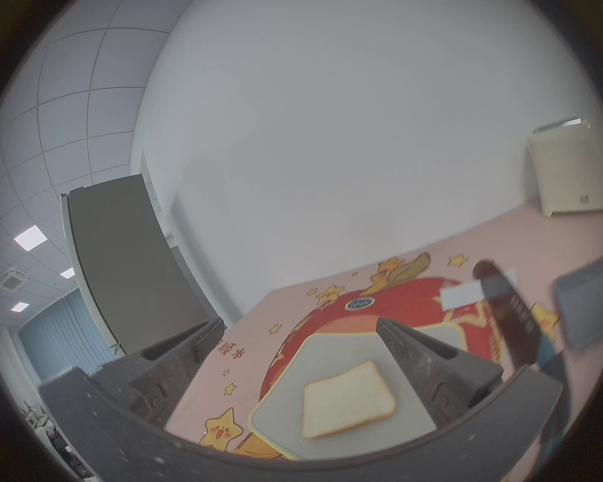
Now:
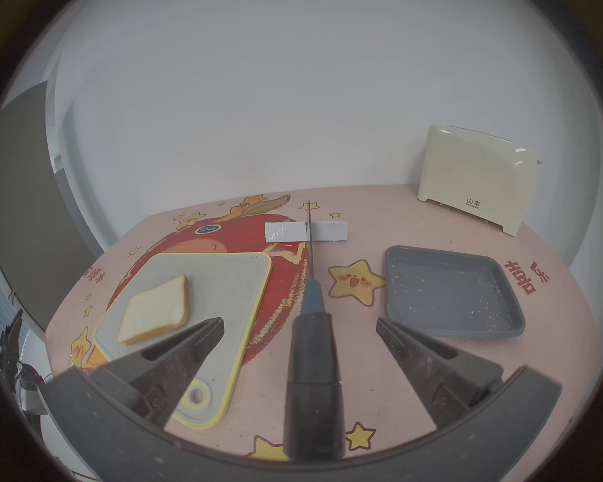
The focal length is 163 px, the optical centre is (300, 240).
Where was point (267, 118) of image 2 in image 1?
[291, 203]
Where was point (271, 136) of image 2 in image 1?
[295, 219]
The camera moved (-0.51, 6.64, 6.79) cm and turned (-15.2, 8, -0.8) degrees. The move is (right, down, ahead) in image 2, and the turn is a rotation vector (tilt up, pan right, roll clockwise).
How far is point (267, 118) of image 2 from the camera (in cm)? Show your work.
Same point in image 1: (291, 203)
Lens distortion: too large to triangulate
Estimated depth: about 30.2 cm
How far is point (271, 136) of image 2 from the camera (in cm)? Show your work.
Same point in image 1: (295, 219)
Lens distortion: too large to triangulate
Estimated depth: about 32.7 cm
